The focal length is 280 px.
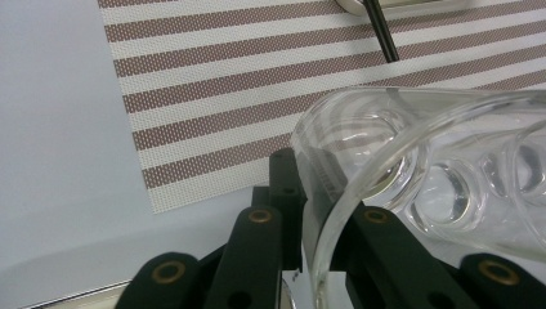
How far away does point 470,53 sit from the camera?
0.232 meters

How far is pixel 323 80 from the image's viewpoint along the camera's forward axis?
194 millimetres

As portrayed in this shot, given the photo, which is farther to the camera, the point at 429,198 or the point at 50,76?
the point at 429,198

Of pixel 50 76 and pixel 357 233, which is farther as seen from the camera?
pixel 50 76

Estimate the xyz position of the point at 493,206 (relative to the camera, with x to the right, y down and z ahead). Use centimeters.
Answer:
(16.3, 3.9, 20.3)

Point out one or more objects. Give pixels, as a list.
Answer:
- glass [412,160]

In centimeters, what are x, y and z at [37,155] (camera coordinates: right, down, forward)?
(-12.4, 0.1, 14.6)

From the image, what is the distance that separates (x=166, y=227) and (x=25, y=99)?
0.103 m

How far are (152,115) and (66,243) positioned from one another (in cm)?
8.1

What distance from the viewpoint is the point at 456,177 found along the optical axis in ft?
0.642

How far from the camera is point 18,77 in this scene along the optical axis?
0.494 ft

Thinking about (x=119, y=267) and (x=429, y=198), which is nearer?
(x=119, y=267)

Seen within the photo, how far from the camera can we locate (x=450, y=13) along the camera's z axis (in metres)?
0.235

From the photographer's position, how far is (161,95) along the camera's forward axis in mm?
167

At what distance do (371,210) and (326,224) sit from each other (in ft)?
0.044

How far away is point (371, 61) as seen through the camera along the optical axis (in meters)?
0.207

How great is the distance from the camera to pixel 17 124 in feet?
0.481

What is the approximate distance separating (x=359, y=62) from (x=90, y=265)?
0.211m
